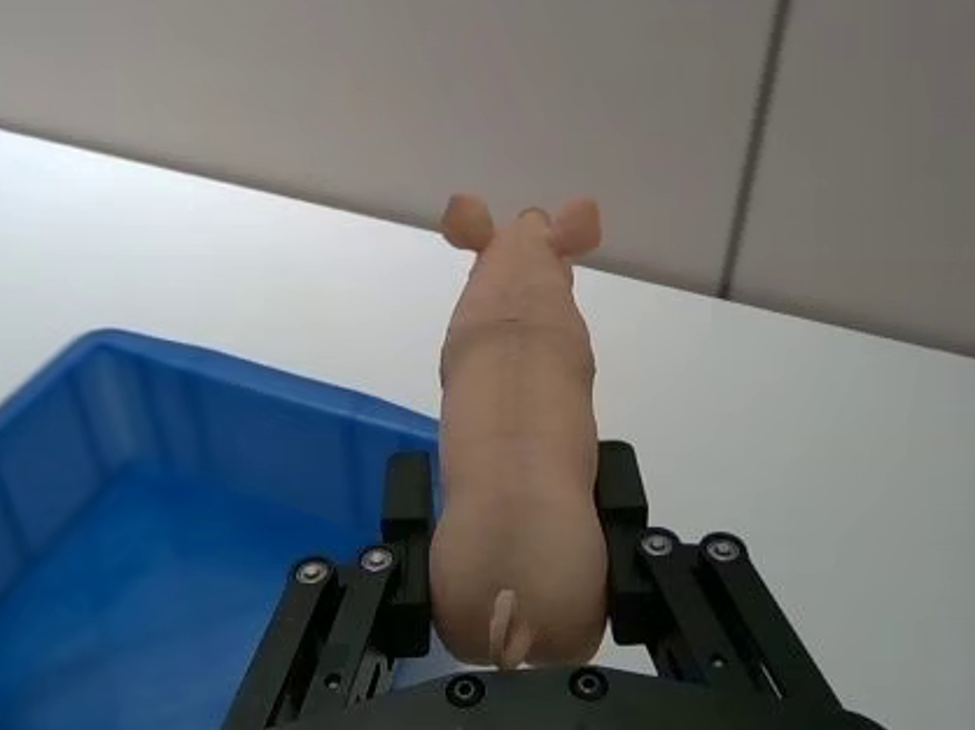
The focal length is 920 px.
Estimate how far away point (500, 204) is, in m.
0.566
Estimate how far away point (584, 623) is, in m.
0.145
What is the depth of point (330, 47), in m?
0.555
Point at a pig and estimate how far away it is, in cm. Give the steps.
Location: (516, 390)
Endpoints: (442, 430), (595, 430)
Span in pixels = 595 - 442 = 153 px
Actual span ≈ 2.7 cm
Depth = focal length * actual span / span in pixels = 920 * 2.7 / 153 = 16.2 cm
